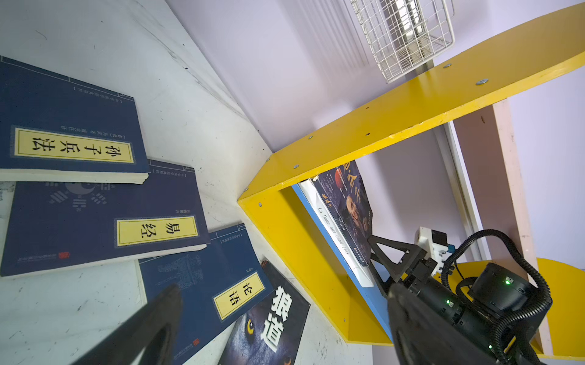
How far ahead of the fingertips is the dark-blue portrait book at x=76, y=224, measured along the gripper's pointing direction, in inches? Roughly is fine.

Roughly 4 inches.

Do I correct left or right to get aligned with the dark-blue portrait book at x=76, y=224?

Left, as far as I can tell.

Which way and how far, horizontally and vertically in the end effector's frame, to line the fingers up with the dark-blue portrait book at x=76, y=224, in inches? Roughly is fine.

Move 9 inches left and 2 inches down.

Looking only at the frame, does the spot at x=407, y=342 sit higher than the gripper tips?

No.

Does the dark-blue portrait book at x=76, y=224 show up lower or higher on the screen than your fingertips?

In the shot, the dark-blue portrait book at x=76, y=224 appears higher than the fingertips.

